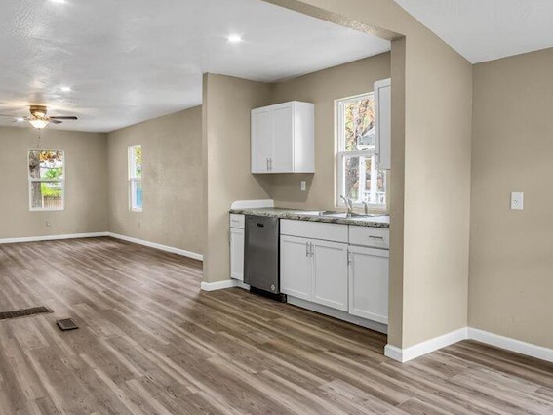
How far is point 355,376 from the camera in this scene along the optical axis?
3006 mm

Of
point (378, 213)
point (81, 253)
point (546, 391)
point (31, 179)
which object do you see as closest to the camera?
point (546, 391)

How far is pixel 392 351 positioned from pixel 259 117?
3.18 m

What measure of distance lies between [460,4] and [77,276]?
18.0 ft

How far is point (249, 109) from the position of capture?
221 inches

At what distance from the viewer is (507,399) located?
2.69 m

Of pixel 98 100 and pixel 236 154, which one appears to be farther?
pixel 98 100

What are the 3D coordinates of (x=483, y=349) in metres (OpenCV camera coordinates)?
(1.55, 1.06, 3.49)

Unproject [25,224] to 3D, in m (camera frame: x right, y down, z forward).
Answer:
(-5.32, 0.35, 9.87)

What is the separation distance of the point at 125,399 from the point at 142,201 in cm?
698

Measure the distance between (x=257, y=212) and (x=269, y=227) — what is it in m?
0.25

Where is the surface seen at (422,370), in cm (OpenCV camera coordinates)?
(97, 108, 310)

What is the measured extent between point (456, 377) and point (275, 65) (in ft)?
11.2

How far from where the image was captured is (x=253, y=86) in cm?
563

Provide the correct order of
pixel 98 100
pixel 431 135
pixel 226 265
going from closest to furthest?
pixel 431 135, pixel 226 265, pixel 98 100

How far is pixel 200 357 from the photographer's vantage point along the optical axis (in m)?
3.33

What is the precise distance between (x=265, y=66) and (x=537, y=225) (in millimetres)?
3035

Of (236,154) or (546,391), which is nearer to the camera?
(546,391)

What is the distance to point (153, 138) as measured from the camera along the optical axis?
8799 millimetres

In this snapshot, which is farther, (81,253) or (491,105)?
(81,253)

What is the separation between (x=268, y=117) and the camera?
17.5ft

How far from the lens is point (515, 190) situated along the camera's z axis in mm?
3385

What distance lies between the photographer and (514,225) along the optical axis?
3.40 metres
